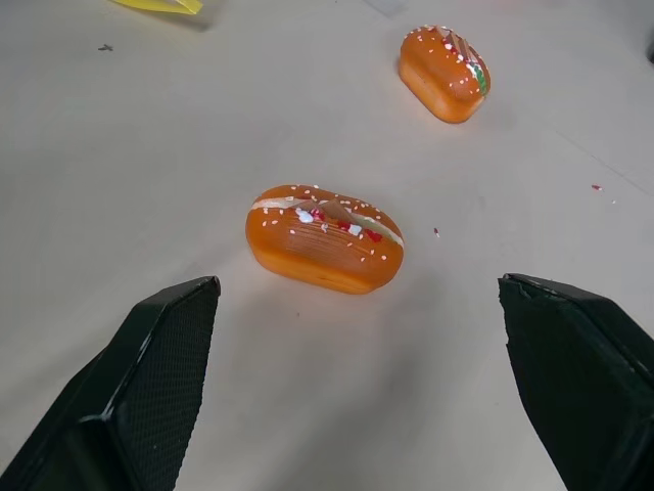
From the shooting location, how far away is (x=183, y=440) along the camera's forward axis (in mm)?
75

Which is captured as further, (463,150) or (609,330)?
(463,150)

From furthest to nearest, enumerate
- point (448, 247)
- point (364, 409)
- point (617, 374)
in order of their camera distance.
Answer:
point (448, 247), point (364, 409), point (617, 374)

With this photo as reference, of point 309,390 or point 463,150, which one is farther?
point 463,150

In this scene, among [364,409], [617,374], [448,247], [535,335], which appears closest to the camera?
[617,374]

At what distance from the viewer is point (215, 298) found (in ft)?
0.332

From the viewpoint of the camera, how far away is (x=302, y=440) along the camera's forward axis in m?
0.154

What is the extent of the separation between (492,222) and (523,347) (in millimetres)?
175

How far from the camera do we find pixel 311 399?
16.5 cm

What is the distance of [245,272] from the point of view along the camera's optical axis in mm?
194

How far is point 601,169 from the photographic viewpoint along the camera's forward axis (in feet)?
0.990

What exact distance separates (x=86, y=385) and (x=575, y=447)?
80 millimetres

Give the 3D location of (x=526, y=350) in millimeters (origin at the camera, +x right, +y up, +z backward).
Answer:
(44, -22, -85)

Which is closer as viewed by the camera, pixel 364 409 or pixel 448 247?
pixel 364 409

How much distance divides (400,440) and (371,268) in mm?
74

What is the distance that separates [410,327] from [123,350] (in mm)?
150

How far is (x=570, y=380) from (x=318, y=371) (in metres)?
0.117

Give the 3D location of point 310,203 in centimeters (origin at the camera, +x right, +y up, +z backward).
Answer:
(-0.6, 2.1, -19.1)

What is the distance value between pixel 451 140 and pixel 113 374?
0.270 m

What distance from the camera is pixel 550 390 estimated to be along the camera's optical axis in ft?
0.249

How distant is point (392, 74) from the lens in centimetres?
31.0

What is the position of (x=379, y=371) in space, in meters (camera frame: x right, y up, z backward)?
(0.025, -0.055, -0.178)

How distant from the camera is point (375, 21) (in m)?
0.343
